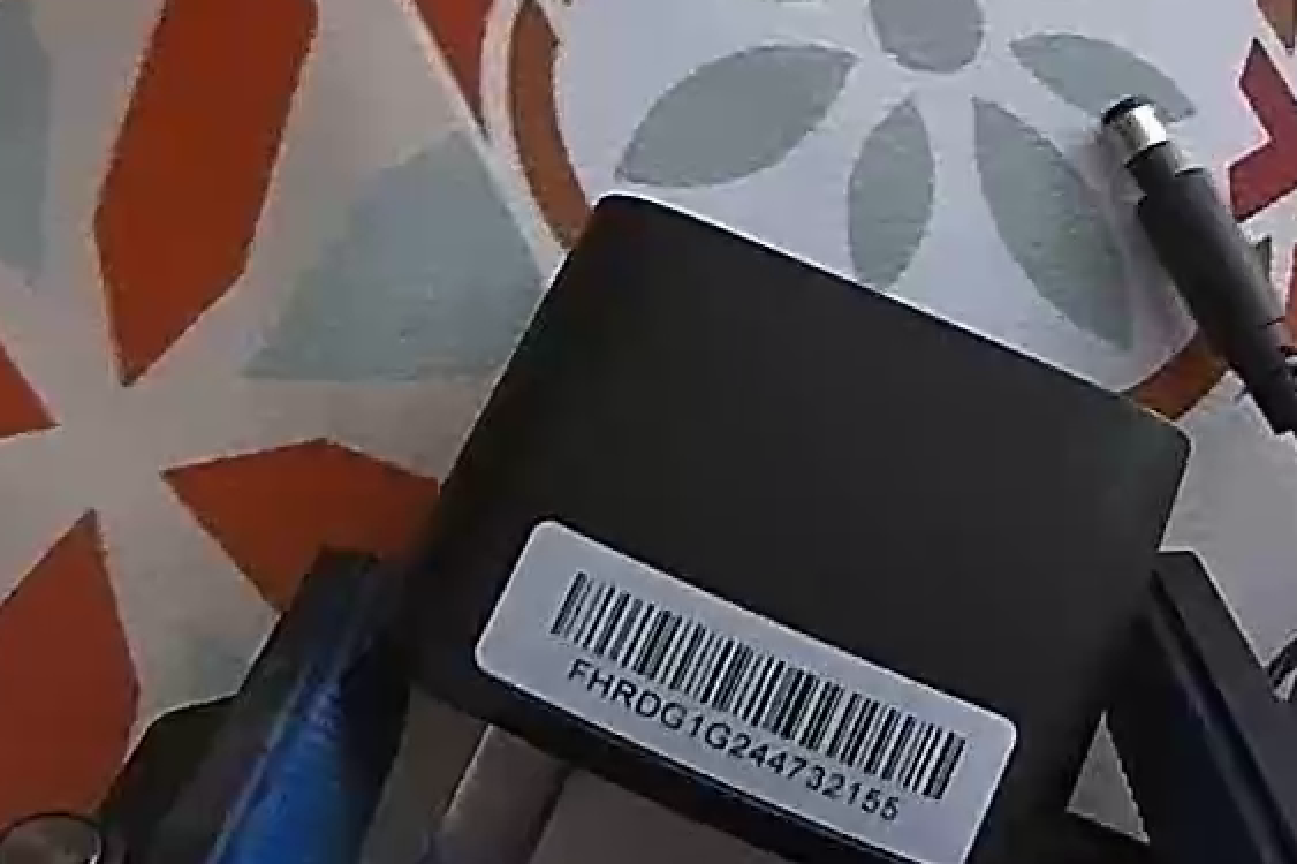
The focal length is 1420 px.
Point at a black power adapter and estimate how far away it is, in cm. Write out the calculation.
Pixel: (789, 554)
Endpoints: (480, 422), (1104, 691)
Span in the image = √((1104 − 480)² + (691 − 422)²) = 680 px
Real span ≈ 5.0 cm
Depth = focal length × real span ÷ span in the image = 1420 × 5.0 ÷ 680 = 10.4 cm
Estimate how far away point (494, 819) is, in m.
0.10
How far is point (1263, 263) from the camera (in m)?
0.14
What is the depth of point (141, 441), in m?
0.13
